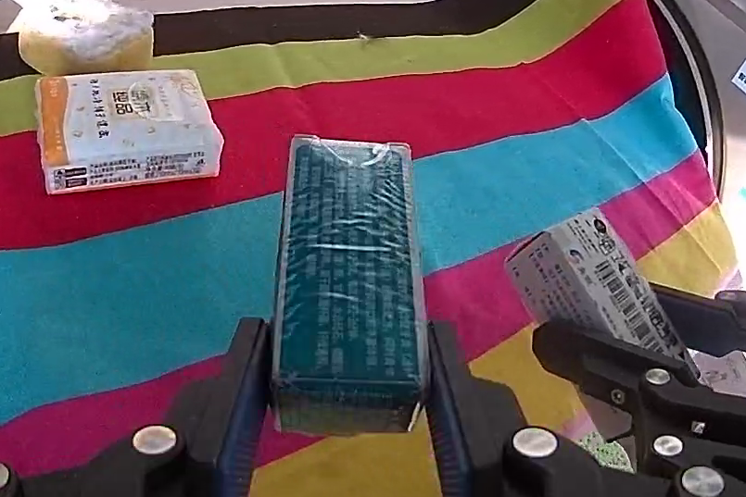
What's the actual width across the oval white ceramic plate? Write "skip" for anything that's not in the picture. skip
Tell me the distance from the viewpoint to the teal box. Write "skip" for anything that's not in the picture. 12.1 cm
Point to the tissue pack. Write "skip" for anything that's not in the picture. (128, 129)
